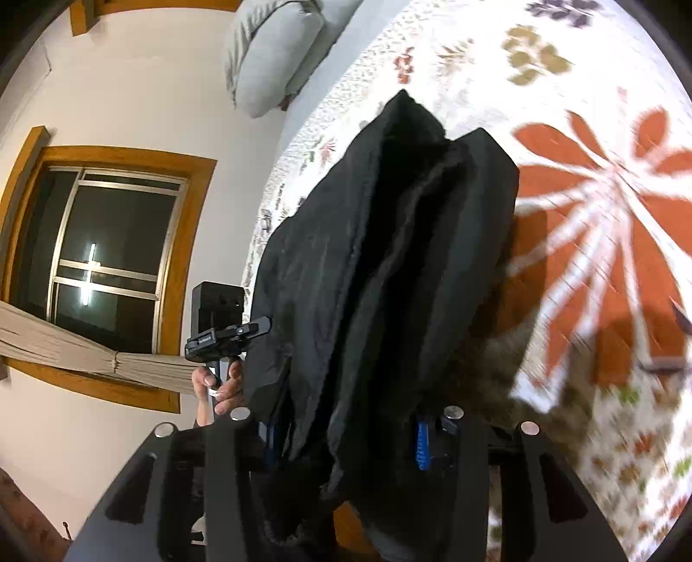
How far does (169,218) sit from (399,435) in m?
2.04

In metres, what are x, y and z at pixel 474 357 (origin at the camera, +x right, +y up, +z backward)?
(0.088, -0.041, -0.164)

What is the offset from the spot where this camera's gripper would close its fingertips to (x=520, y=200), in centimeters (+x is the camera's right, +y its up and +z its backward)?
(11.6, 10.0, -1.1)

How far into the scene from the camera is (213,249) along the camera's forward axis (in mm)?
1662

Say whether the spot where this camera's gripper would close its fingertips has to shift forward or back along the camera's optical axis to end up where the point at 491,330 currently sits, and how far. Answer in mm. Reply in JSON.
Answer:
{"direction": "forward", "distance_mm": 26}

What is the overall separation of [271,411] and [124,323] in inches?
80.14

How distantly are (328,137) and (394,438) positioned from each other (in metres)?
0.67

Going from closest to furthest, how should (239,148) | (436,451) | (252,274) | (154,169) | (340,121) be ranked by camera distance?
(436,451) < (340,121) < (252,274) < (154,169) < (239,148)

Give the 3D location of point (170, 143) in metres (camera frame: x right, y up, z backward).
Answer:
(-1.323, 1.162, -1.436)

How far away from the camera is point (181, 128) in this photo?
146.6cm

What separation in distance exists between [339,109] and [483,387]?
26.43 inches

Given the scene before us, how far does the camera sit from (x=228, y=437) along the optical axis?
0.07 meters

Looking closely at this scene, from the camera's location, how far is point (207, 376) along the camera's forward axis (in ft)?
1.23

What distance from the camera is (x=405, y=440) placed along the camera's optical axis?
77mm

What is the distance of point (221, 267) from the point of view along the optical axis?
1.70m

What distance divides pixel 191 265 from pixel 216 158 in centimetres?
83.8

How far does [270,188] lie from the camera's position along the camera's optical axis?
105.1cm

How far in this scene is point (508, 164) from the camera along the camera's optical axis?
8.8 cm

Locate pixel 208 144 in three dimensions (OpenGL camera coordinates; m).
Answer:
(-1.045, 1.163, -1.591)

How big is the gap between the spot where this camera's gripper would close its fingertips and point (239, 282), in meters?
1.79

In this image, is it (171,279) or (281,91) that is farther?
(171,279)

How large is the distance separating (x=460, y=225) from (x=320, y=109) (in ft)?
2.73

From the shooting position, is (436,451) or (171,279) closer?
(436,451)

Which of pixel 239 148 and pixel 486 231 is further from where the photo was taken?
pixel 239 148

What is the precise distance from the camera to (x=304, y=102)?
891mm

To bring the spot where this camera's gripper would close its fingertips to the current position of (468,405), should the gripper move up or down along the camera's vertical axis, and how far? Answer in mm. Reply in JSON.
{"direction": "down", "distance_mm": 39}

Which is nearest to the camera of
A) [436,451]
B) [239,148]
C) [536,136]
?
[436,451]
